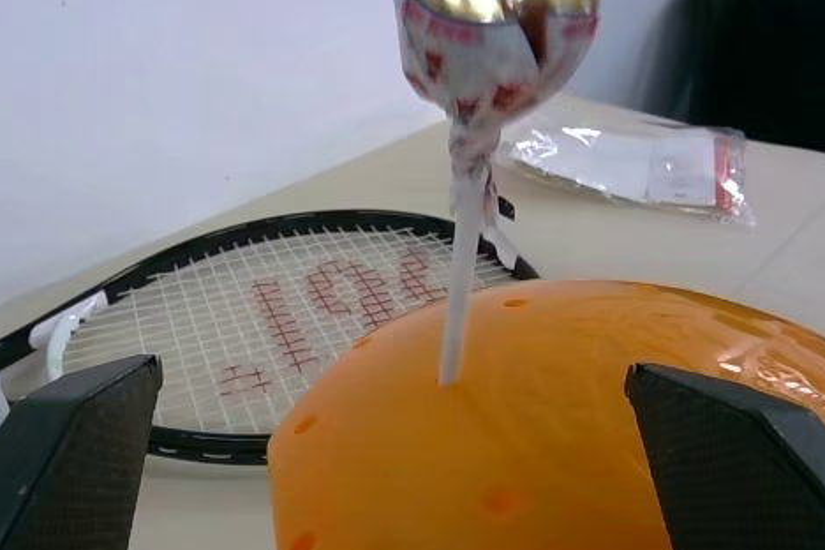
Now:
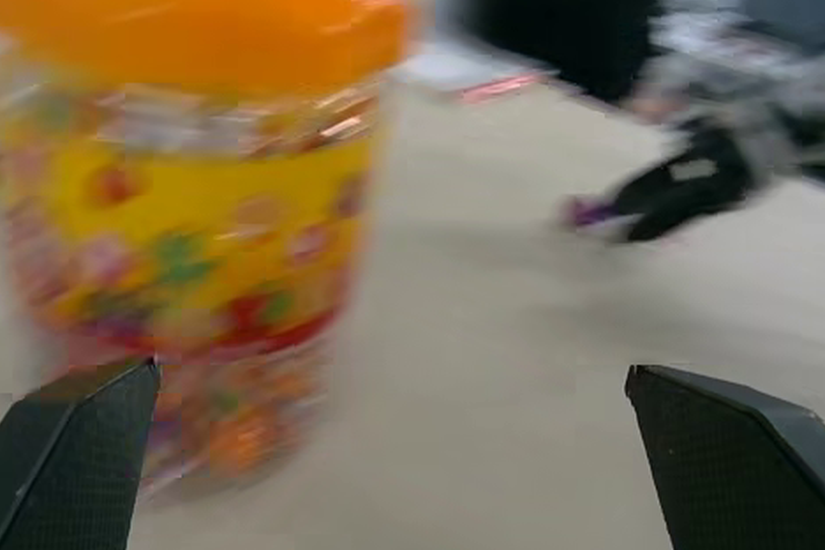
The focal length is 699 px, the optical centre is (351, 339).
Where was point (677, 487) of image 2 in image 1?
on the gripper
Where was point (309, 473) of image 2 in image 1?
out of view
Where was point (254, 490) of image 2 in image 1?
out of view
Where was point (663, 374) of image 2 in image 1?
on the gripper
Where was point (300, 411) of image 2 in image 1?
out of view
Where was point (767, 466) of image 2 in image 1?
on the gripper
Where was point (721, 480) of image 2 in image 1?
on the gripper
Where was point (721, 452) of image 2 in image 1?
on the gripper
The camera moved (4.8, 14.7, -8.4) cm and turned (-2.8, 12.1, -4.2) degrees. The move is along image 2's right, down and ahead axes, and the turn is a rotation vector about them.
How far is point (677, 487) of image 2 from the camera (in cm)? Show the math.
In image 1: it moves with the camera, so can't triangulate
Depth ≈ 8.9 cm
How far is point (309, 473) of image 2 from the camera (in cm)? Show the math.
In image 1: out of view, so can't triangulate
Depth ≈ 29.3 cm
